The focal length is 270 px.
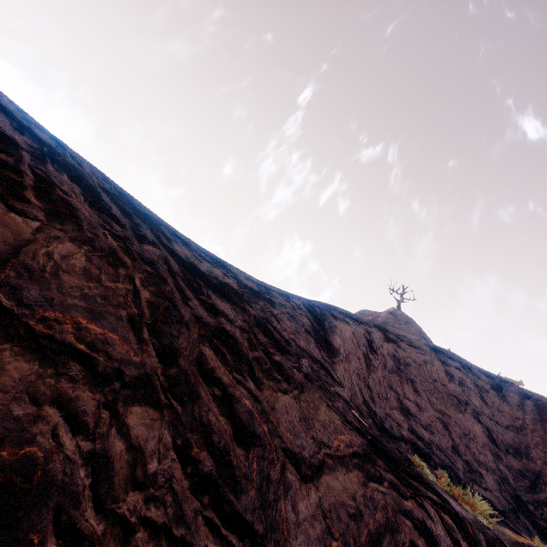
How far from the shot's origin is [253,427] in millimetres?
2457

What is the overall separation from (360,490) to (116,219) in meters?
3.80

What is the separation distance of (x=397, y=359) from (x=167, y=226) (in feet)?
30.1

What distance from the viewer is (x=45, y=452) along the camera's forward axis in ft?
3.87

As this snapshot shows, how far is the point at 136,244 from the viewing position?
298cm

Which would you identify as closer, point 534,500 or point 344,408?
point 344,408

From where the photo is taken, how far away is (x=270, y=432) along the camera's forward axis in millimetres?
2586

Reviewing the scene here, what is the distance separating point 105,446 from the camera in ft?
4.58

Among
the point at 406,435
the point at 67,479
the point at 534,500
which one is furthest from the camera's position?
the point at 534,500

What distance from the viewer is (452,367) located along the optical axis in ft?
37.8

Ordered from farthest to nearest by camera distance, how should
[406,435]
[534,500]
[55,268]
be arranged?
[534,500]
[406,435]
[55,268]

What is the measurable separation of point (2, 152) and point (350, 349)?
801 cm

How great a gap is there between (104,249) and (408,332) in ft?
74.5

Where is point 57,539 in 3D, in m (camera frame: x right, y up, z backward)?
(-0.82, -1.02, -1.04)

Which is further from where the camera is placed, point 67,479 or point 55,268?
point 55,268

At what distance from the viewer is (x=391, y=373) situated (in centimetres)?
920

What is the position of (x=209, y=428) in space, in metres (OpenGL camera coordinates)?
(-0.48, -1.17, -2.06)

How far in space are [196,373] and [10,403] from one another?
51.6 inches

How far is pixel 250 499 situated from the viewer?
1919 mm

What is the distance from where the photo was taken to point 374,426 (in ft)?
19.7

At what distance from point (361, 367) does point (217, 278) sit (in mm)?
5749

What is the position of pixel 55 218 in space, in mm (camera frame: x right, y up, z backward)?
(-1734, 438, -2172)

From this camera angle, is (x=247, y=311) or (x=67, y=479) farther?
(x=247, y=311)
